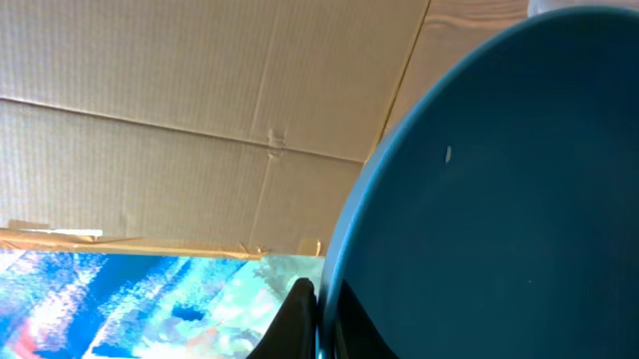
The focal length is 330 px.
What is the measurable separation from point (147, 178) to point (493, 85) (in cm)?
48.9

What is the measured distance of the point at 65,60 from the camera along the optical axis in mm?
388

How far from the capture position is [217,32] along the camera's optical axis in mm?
422

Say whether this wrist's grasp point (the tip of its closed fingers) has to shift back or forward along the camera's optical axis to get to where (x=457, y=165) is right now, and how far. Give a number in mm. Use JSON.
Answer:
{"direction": "forward", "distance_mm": 25}

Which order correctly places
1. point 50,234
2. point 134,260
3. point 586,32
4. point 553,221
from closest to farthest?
1. point 586,32
2. point 553,221
3. point 50,234
4. point 134,260

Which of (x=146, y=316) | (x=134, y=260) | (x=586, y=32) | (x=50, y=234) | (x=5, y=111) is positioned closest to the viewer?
(x=586, y=32)

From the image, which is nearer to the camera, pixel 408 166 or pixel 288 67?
pixel 408 166

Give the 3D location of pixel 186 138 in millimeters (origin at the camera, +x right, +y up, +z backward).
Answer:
(-198, 61, -472)

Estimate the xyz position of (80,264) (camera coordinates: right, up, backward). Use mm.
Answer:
(-391, -138, -520)

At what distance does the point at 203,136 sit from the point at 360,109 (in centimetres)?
25.0

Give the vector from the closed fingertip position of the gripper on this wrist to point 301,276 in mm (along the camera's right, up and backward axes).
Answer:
(-42, -165, -569)

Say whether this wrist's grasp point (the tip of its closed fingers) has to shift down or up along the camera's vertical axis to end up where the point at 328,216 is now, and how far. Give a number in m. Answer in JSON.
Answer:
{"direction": "down", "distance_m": 0.036}

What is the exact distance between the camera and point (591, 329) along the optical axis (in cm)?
15.3

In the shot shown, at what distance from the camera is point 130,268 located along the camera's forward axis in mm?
548

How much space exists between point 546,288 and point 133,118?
48.2 cm

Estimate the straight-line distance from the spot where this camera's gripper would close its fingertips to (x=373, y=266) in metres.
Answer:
0.03

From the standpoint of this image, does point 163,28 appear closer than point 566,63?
No

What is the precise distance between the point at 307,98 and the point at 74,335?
1.916 feet

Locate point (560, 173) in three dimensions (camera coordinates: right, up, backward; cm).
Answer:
(10.2, 0.3, -13.8)

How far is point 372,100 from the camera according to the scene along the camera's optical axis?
1.737 ft

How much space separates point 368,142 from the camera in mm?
561

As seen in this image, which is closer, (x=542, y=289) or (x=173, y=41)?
(x=542, y=289)

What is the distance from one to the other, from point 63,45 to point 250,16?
22.4 cm

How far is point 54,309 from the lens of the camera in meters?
0.54

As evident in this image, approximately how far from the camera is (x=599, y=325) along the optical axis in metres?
0.15

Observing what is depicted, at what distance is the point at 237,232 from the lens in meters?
0.57

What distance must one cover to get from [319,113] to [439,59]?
0.627 ft
